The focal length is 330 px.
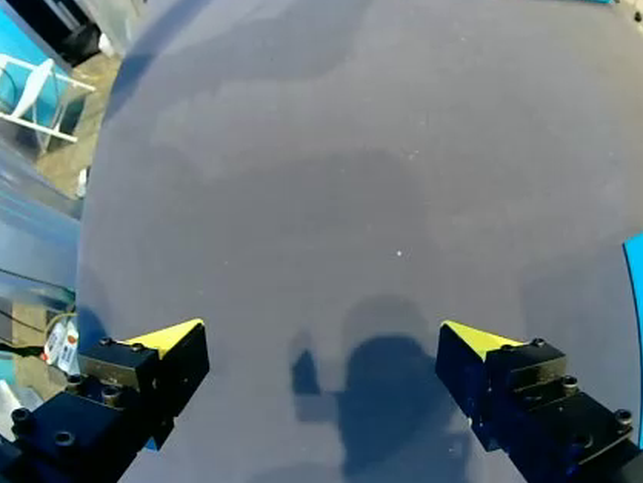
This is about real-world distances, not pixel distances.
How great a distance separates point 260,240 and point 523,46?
15.99 inches

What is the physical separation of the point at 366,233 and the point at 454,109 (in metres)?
0.164

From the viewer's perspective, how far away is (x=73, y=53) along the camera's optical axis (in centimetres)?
183.8

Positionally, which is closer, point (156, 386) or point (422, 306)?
point (156, 386)

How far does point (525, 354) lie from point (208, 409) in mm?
288

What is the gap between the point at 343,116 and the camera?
32.2 cm

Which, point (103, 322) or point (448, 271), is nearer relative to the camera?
point (448, 271)

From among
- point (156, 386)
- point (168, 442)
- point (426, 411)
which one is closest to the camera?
point (156, 386)

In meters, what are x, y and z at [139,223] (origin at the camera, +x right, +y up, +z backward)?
(-0.214, 0.016, -0.338)

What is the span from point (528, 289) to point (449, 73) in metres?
0.249

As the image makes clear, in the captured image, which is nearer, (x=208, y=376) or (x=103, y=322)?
(x=208, y=376)

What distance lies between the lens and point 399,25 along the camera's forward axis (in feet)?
1.128

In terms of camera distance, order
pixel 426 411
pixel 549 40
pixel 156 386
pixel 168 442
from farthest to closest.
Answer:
pixel 549 40 > pixel 168 442 > pixel 426 411 > pixel 156 386

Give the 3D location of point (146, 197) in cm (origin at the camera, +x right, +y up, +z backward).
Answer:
(-20.9, 4.8, -34.5)

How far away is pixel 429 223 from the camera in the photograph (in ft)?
0.912

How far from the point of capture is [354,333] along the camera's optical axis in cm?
26.8

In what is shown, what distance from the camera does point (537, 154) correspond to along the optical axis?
271mm

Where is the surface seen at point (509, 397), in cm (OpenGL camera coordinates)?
(5.0, -4.3, -6.9)

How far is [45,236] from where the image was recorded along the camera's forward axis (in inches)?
20.18

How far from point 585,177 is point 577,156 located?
0.026m

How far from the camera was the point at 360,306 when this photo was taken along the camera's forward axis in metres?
0.272

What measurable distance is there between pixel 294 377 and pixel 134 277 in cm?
20.8

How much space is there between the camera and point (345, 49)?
1.136 ft
